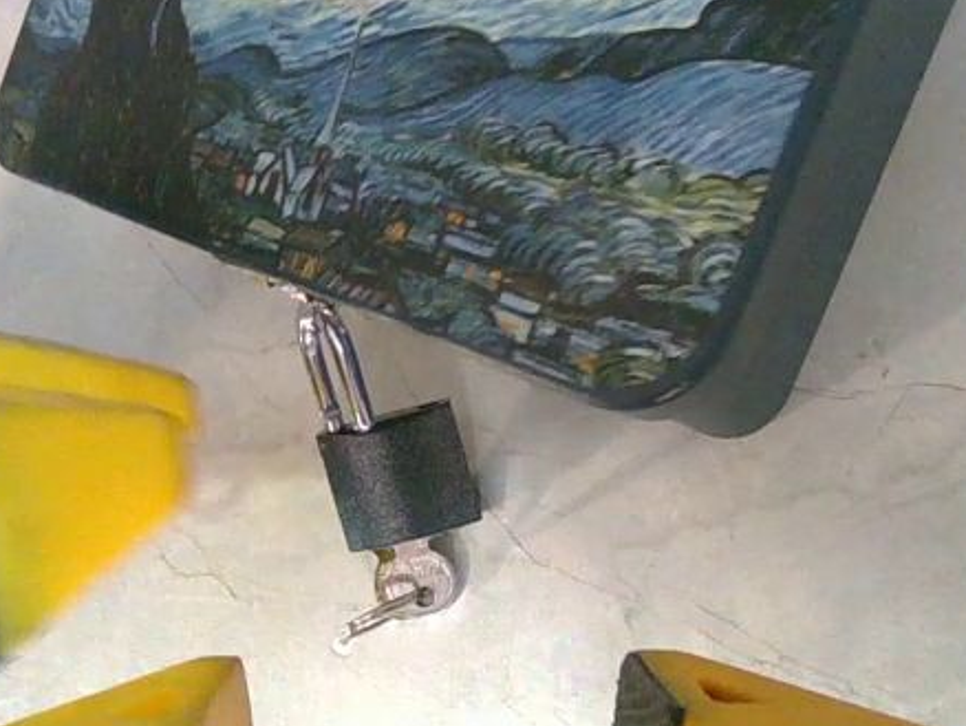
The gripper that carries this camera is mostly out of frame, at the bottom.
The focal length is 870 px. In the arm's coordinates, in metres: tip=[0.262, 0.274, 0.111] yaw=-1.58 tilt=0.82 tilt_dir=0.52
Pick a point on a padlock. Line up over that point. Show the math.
Padlock: at (398, 473)
Going straight down, the gripper lands at: (666, 639)
Error right in the image ≈ -0.051 m
Error up in the image ≈ 0.036 m
Image right, in the arm's axes = (cos(yaw), sin(yaw)) = (cos(-1.58), sin(-1.58)) = (-0.009, -1.000)
Image up, in the arm's axes = (-sin(yaw), cos(yaw)) = (1.000, -0.009)
Move = error right · image right + error up · image up = -0.051 · (-0.009, -1.000) + 0.036 · (1.000, -0.009) = (0.036, 0.051) m
Goal = tip + move = (0.262, 0.274) + (0.036, 0.051) = (0.298, 0.325) m
Length of the move = √(0.036² + 0.051²) = 0.062 m
Lined up already (within 0.02 m)? 0.062 ≥ 0.02, so no
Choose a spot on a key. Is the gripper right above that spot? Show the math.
Key: at (426, 579)
Going straight down, the gripper lands at: (666, 639)
Error right in the image ≈ -0.055 m
Error up in the image ≈ 0.012 m
Image right, in the arm's axes = (cos(yaw), sin(yaw)) = (cos(-1.58), sin(-1.58)) = (-0.009, -1.000)
Image up, in the arm's axes = (-sin(yaw), cos(yaw)) = (1.000, -0.009)
Move = error right · image right + error up · image up = -0.055 · (-0.009, -1.000) + 0.012 · (1.000, -0.009) = (0.012, 0.055) m
Goal = tip + move = (0.262, 0.274) + (0.012, 0.055) = (0.274, 0.329) m
Length of the move = √(0.012² + 0.055²) = 0.056 m
Lined up (within 0.02 m)? 0.056 ≥ 0.02, so no
